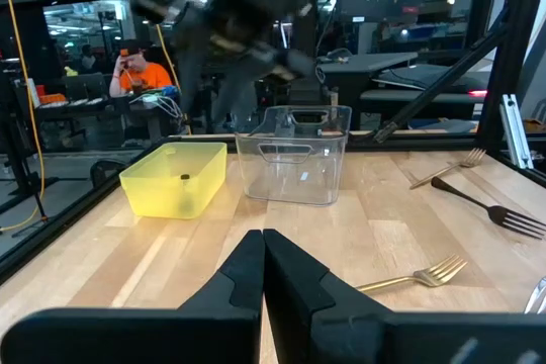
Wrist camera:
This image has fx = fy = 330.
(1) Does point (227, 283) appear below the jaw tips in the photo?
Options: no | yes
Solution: yes
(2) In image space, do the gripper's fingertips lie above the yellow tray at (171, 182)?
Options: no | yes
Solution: no
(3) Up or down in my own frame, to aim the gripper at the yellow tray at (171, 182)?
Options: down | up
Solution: down
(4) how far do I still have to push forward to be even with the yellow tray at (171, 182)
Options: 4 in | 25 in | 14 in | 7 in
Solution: 14 in
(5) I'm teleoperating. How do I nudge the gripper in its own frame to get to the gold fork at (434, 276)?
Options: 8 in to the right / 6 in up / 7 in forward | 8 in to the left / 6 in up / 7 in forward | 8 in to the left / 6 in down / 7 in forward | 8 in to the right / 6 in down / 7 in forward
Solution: 8 in to the right / 6 in down / 7 in forward
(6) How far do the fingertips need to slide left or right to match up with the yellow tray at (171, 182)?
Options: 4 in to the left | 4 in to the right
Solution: 4 in to the left
